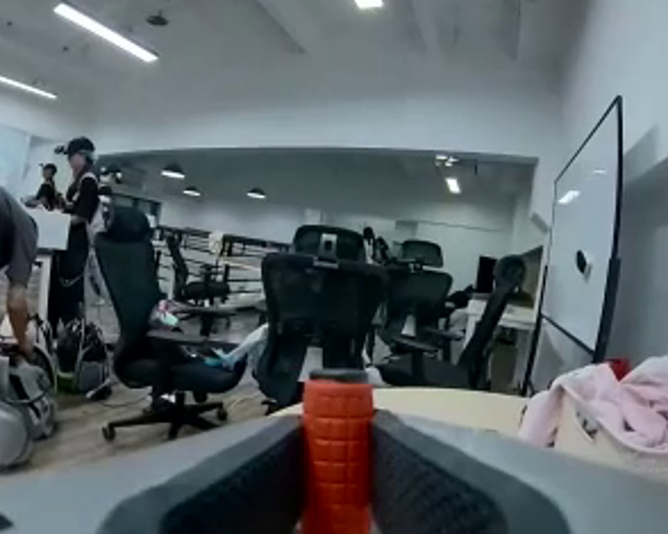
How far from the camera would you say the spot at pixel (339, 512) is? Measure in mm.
The spot at pixel (339, 512) sits about 97 mm away.

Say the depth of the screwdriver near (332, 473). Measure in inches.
It's about 3.9 in away.

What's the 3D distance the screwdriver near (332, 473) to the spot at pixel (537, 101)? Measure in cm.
I'd say 345.8 cm.

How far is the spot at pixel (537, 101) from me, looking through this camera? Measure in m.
About 2.602 m.

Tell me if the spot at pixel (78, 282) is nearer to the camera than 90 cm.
No.

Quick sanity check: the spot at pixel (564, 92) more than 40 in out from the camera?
Yes.

